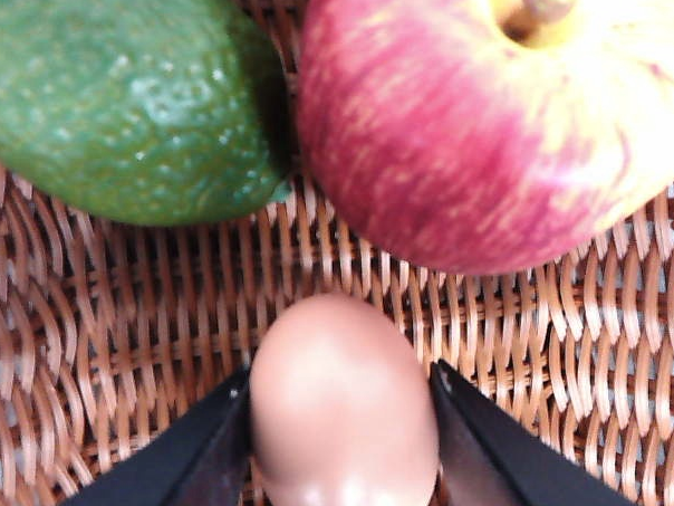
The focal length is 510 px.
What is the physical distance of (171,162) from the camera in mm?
90

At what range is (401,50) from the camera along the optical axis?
0.064 m

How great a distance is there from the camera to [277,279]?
0.450ft

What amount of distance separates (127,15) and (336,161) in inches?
1.51

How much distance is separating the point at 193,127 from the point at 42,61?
0.076 ft

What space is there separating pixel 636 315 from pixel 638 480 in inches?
1.91

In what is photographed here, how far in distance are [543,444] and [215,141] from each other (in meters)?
0.078

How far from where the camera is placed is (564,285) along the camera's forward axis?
136 mm

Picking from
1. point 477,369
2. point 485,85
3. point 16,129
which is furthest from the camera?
point 477,369

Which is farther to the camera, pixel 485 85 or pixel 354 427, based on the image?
pixel 354 427

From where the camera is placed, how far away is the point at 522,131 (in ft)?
0.206

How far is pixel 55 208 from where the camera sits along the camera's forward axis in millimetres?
130

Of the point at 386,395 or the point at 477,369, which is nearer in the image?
the point at 386,395

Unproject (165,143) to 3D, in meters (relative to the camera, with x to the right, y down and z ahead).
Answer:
(-0.029, -0.019, 0.088)

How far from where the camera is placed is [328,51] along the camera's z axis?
70 millimetres

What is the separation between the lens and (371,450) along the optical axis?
0.100 m

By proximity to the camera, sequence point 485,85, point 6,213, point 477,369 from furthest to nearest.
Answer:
point 477,369
point 6,213
point 485,85

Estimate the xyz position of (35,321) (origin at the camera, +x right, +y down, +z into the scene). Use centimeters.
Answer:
(-7.4, 1.7, 12.6)

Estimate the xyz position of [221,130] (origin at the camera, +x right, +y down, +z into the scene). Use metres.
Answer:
(-0.021, -0.022, 0.091)

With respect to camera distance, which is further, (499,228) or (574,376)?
(574,376)

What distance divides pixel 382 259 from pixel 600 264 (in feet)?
0.194

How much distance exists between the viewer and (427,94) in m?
0.064

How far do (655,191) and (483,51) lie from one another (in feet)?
0.117
